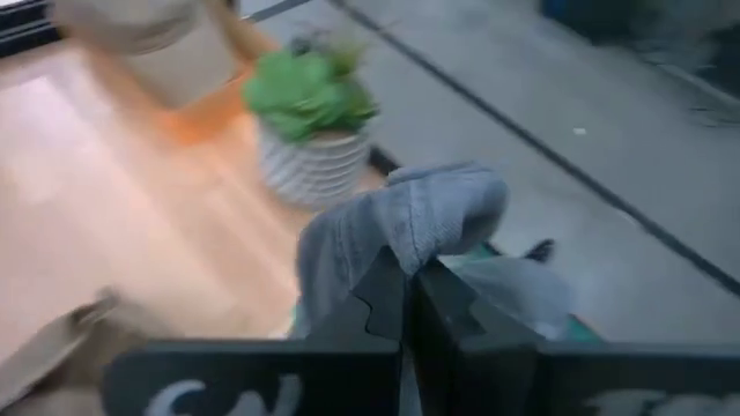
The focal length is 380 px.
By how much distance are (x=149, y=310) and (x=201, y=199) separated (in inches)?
5.45

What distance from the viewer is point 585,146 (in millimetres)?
1854

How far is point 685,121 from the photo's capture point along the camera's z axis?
6.776 feet

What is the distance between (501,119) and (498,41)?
65.2cm

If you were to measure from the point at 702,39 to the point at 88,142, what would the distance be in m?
3.414

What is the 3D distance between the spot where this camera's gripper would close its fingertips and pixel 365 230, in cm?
1.8

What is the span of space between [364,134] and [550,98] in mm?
1961

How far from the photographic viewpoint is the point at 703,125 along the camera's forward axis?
2.067m

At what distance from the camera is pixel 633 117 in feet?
6.632

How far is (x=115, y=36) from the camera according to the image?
1.512ft

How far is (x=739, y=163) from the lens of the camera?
1.947 metres

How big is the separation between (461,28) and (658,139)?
4.035 feet

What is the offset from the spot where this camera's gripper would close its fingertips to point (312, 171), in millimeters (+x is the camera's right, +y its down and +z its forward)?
(-69, -56, 284)

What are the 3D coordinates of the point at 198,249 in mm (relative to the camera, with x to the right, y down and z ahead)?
(-191, 47, 421)

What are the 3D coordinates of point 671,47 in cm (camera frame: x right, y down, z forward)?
(194.4, -102.3, 239.0)

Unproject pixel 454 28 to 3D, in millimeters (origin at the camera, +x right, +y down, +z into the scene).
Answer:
(509, -1057, 2211)

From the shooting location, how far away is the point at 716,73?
2248 mm

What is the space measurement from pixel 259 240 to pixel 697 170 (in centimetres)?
231.1

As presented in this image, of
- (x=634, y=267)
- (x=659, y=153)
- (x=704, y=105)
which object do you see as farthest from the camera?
(x=704, y=105)

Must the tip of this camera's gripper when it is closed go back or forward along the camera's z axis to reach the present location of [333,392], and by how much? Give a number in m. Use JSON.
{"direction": "back", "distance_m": 0.073}

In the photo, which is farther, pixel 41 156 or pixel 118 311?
pixel 41 156

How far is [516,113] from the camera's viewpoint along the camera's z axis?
1904 millimetres

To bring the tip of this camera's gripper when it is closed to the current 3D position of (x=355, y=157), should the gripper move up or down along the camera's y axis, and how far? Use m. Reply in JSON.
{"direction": "up", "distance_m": 0.071}

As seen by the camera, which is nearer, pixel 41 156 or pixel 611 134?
pixel 41 156

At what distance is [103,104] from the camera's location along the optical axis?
511 millimetres

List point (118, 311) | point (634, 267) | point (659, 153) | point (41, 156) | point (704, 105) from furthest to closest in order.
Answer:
point (704, 105) > point (659, 153) > point (634, 267) > point (41, 156) > point (118, 311)

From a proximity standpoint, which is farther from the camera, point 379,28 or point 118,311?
point 379,28
